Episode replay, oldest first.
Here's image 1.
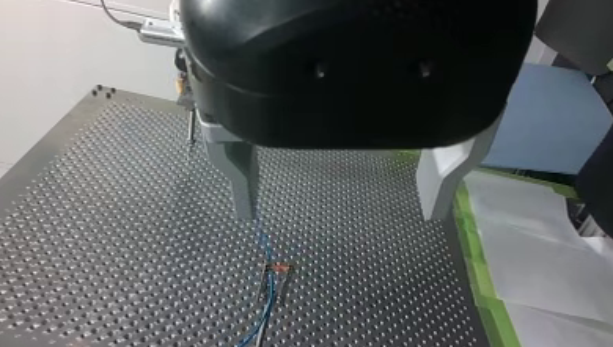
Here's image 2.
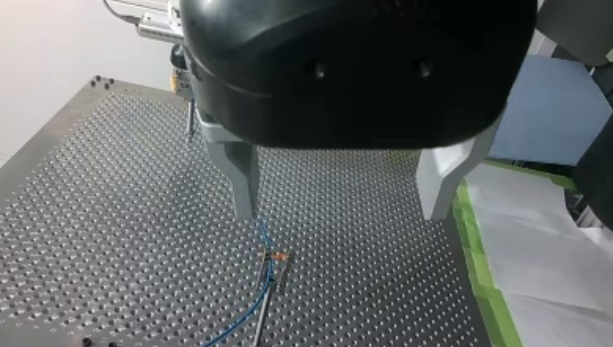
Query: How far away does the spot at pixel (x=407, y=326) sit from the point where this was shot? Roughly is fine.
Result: 681 mm
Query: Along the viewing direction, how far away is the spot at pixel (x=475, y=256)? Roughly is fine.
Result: 842 mm
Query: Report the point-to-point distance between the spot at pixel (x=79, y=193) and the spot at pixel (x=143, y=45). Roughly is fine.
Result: 915 mm
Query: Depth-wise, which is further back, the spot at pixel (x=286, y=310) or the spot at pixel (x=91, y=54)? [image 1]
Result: the spot at pixel (x=91, y=54)
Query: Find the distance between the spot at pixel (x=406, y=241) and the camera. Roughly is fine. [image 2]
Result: 838 mm
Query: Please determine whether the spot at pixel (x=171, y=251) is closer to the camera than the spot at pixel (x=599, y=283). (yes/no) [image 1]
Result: yes
